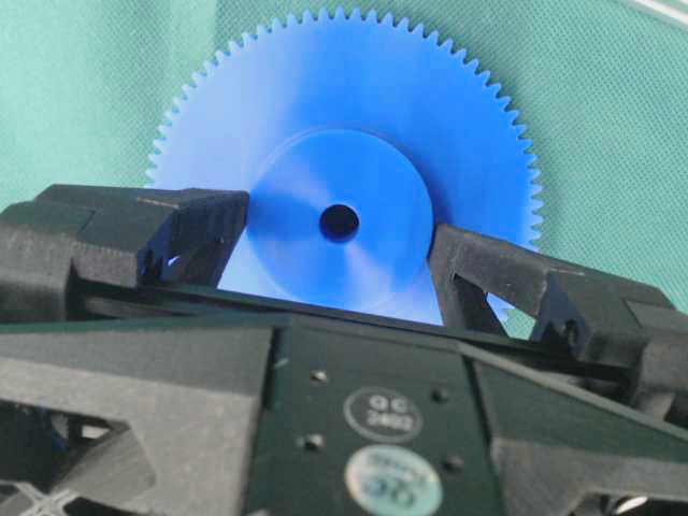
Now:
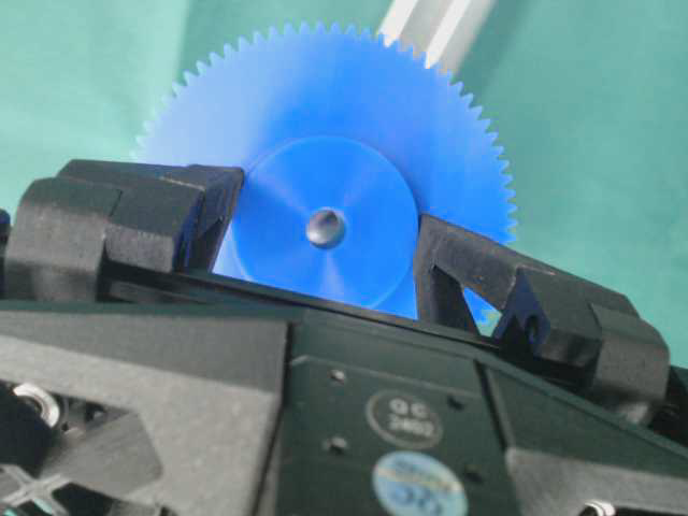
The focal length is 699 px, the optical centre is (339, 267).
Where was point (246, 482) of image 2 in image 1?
moved
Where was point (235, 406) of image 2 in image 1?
moved
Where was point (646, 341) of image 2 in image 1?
moved
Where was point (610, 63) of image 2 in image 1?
out of view
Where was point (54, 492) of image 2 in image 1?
moved
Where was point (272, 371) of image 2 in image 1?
moved
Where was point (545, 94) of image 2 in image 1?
out of view
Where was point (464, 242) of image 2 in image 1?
moved
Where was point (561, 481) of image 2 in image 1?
moved
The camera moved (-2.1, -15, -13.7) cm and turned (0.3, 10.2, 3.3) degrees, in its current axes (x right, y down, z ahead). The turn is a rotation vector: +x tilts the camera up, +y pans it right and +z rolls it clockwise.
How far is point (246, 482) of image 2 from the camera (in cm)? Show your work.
Same point in image 1: it moved, so can't triangulate
Depth ≈ 8.6 cm
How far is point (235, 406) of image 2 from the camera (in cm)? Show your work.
Same point in image 1: it moved, so can't triangulate
Depth ≈ 8.7 cm
